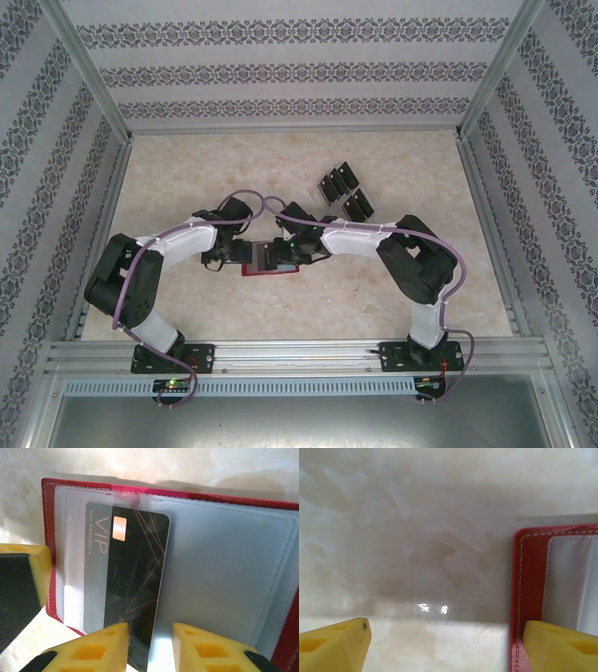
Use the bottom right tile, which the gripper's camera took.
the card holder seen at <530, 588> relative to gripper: Right by 4cm, up by 2cm and forward by 1cm
